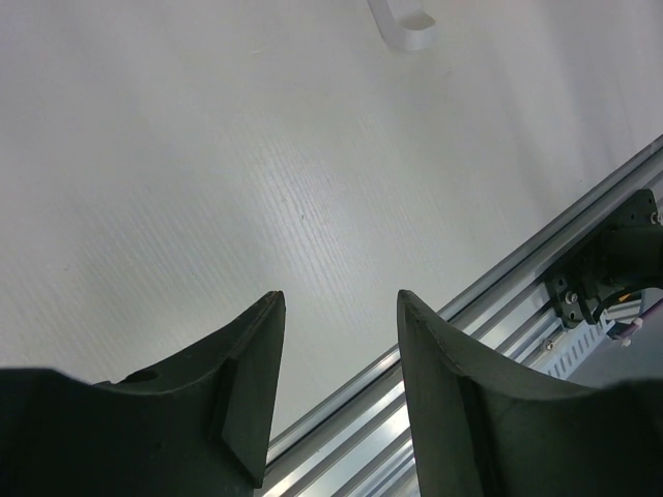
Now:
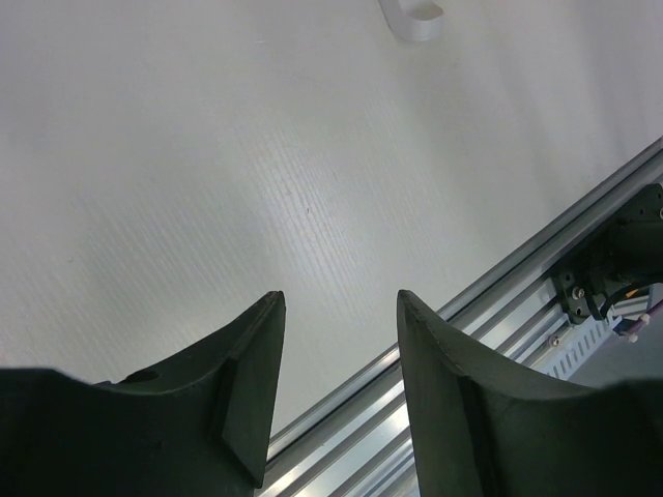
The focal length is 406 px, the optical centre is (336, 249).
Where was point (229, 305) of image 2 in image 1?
[225, 312]
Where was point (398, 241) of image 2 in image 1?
[392, 247]
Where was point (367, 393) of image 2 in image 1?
[362, 399]
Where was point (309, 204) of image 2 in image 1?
[303, 211]
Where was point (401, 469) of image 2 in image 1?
[397, 474]
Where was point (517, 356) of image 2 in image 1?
[514, 358]
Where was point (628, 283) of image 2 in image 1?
[620, 287]
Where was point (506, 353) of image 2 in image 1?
[504, 354]
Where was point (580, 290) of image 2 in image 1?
[573, 294]
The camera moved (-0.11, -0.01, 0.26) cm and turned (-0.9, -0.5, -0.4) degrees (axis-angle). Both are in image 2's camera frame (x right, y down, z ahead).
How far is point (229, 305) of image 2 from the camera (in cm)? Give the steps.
In image 1: (225, 312)
Lens distortion: small
Corrected for the turn = (225, 312) rotated by (0.9, 0.5, 0.4) degrees = (229, 305)
Parallax in x = 229 − 229 = 0 px, too small to triangulate
Depth by eye ≈ 25.9 cm
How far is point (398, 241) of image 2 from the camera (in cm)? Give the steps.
In image 1: (392, 247)
Lens distortion: small
Corrected for the turn = (392, 247) rotated by (0.9, 0.5, 0.4) degrees = (396, 241)
Parallax in x = 396 − 398 = -2 px, too small to triangulate
Depth by eye ≈ 31.4 cm
